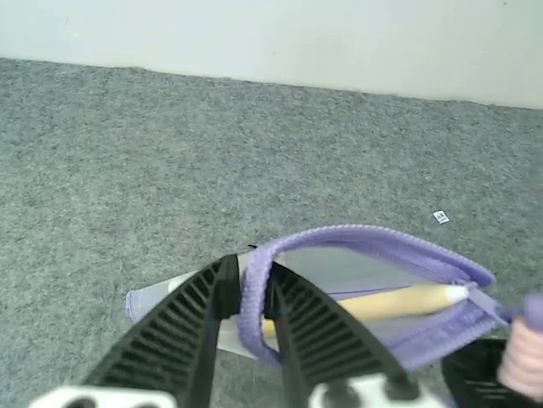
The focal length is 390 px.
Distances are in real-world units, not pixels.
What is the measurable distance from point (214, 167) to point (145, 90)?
102 mm

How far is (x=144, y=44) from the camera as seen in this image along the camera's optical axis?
387mm

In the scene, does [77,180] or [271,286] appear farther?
[77,180]

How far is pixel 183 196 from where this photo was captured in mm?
325

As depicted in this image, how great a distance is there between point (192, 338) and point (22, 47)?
38.4 cm

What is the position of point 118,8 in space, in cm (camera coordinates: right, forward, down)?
(-15.5, 39.9, -19.8)

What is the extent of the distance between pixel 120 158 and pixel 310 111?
18.1cm

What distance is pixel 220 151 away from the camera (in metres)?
0.349

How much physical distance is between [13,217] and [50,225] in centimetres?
2.8

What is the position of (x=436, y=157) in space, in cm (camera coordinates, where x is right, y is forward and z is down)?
(16.1, 38.4, -4.5)

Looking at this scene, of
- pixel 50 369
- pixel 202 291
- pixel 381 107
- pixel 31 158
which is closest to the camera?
pixel 202 291

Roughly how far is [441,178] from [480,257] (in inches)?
3.14

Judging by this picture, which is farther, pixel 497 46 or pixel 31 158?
pixel 497 46

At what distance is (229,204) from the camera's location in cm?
32.8

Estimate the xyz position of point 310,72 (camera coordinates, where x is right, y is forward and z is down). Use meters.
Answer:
(0.041, 0.406, -0.136)

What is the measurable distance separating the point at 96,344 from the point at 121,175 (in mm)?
132

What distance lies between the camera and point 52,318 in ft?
0.890

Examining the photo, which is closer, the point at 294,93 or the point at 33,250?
the point at 33,250

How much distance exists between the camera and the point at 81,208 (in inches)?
12.10

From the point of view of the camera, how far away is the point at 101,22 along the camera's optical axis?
0.389 m

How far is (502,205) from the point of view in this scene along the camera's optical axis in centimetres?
37.2

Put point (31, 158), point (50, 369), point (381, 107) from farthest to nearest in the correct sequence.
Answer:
point (381, 107)
point (31, 158)
point (50, 369)

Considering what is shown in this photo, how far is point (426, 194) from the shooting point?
364 mm
